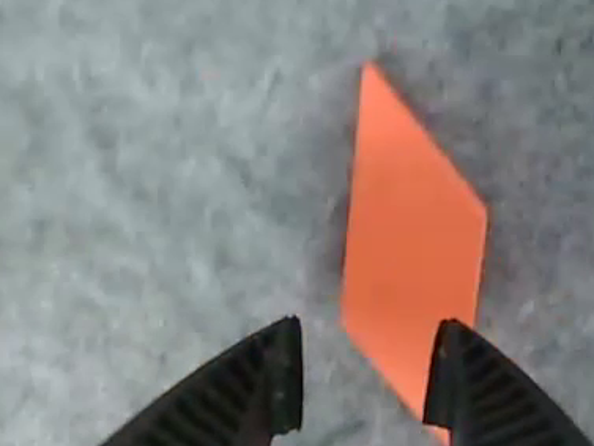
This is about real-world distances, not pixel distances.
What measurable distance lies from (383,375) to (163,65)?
0.239 ft

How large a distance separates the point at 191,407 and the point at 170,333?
0.140 feet

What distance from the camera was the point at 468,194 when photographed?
13.2 cm

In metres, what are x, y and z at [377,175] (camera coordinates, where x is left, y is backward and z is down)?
(-0.015, -0.133, -0.009)

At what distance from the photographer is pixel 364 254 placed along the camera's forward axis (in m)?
0.136

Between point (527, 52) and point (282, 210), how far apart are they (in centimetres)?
5.4

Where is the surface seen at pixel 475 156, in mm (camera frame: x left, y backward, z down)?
(-33, -133, -12)

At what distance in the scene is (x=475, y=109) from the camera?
131mm

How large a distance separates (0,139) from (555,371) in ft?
0.380

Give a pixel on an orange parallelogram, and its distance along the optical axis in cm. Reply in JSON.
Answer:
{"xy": [413, 249], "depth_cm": 13.4}

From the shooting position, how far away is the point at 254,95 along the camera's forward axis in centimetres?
13.4

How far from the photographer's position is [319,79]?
0.436 ft

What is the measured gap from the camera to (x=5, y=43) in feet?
0.443

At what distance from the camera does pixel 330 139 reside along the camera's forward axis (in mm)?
134

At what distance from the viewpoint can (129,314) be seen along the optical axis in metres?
0.142
